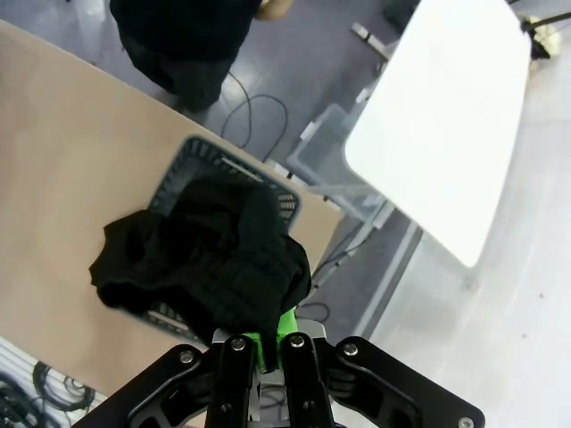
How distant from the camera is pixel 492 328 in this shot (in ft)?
3.809

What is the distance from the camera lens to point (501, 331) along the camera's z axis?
1.116 meters

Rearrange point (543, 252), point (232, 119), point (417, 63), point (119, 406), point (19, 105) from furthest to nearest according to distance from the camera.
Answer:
point (232, 119)
point (543, 252)
point (417, 63)
point (19, 105)
point (119, 406)

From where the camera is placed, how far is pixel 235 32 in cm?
60.8

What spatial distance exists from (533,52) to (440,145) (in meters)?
1.408

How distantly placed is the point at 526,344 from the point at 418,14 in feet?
4.105

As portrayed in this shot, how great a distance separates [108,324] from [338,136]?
1.309m

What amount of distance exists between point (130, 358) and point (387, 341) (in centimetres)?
146.7

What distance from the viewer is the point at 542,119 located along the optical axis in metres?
1.318

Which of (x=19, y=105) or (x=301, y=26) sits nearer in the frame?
(x=19, y=105)

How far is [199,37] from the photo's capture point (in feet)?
1.898

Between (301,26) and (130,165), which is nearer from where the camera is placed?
(130,165)

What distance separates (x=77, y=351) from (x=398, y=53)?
41.05 inches

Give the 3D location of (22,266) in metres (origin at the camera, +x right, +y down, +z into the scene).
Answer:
(-0.522, 0.088, 0.489)

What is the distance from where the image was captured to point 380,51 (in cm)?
174.7

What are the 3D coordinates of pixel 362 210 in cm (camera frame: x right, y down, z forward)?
(40.1, -5.6, 169.2)

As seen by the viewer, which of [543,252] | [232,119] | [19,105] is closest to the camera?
[19,105]

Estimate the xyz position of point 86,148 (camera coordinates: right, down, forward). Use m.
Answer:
(-0.378, -0.138, 0.524)

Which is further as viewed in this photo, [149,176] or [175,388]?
[149,176]

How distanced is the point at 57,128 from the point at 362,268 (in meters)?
1.613

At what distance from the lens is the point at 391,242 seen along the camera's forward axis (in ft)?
6.034

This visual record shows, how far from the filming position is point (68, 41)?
1.160 m

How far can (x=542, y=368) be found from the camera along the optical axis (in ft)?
2.800
